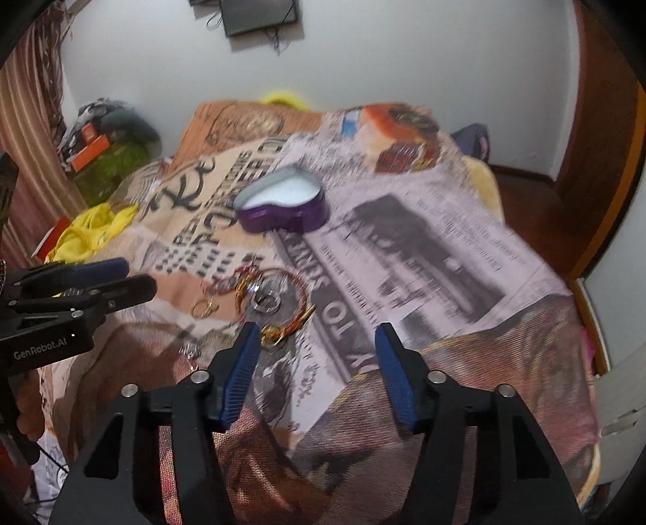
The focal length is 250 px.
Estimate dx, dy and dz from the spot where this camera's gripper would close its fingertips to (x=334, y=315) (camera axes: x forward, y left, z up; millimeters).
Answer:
(39, -12, 3)

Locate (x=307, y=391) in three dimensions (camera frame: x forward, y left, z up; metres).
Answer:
(0.131, 0.005, -0.071)

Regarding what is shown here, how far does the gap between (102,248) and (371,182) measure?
355 mm

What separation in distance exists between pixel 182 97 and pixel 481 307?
1779 millimetres

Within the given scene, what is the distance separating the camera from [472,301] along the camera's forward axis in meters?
0.152

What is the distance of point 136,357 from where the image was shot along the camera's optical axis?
5.73 inches

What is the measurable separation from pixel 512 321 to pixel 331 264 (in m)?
0.152

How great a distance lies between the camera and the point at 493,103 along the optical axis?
0.998 metres

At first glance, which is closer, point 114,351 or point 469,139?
point 114,351

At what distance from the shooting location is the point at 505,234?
20.2cm

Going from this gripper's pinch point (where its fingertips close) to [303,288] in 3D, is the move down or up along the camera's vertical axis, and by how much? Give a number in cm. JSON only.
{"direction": "up", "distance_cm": 2.0}

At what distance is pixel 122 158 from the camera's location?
1.159 metres

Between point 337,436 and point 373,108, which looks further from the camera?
point 373,108

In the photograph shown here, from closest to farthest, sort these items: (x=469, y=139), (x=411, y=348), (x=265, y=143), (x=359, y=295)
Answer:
(x=411, y=348) → (x=359, y=295) → (x=265, y=143) → (x=469, y=139)

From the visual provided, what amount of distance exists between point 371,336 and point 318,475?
0.091m

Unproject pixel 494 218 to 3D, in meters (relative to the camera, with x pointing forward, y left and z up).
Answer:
(0.225, -0.204, 0.055)

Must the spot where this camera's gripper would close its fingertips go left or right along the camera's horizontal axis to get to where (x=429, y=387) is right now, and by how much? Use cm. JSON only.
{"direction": "right", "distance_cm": 3.7}

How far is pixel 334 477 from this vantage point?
0.090 metres

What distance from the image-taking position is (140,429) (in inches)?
1.94

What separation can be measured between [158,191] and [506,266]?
0.467 meters

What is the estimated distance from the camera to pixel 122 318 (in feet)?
0.521

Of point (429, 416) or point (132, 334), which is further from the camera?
point (132, 334)

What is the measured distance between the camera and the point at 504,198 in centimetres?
121.3

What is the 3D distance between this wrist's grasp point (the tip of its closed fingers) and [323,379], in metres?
0.030

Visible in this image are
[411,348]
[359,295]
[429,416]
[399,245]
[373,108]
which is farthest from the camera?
[373,108]

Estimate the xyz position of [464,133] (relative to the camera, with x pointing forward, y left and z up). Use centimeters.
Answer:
(106.5, -84.1, 74.8)

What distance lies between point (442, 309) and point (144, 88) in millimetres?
1961
